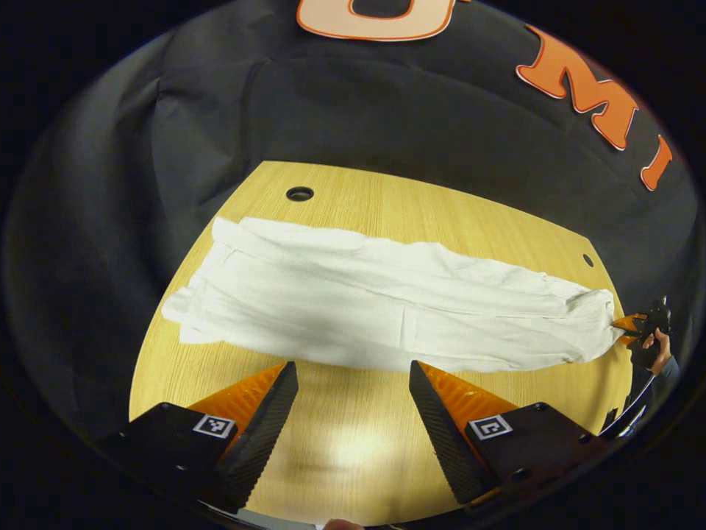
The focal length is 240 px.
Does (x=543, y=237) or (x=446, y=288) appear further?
(x=543, y=237)

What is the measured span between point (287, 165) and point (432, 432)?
539 mm

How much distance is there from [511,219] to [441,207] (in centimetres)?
19.4

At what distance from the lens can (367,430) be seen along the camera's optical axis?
0.191 m

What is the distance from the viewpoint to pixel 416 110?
318 mm

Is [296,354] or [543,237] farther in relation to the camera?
[543,237]

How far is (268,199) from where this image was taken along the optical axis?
39.0cm

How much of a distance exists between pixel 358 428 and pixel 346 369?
7.9 centimetres

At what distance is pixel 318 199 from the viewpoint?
402mm

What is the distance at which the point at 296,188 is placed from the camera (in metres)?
0.415

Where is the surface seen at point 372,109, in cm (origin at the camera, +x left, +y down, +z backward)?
(-3.4, -31.5, -33.2)

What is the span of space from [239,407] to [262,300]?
0.648 feet

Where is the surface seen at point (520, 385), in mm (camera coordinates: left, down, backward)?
(-235, 190, -225)

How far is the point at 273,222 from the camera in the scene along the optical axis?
0.347 m

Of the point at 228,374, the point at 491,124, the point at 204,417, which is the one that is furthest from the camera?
the point at 491,124

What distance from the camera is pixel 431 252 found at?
35.0 centimetres

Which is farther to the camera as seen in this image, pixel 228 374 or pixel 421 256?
pixel 421 256

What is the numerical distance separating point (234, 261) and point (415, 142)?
15.56 inches

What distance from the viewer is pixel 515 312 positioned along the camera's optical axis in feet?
0.971

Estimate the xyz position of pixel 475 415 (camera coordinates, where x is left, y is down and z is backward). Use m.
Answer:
(-0.053, 0.074, -0.072)

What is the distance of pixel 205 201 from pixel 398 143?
0.433 metres

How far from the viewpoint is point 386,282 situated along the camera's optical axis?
30.7 cm

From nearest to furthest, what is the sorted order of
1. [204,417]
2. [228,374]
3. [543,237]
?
[204,417], [228,374], [543,237]
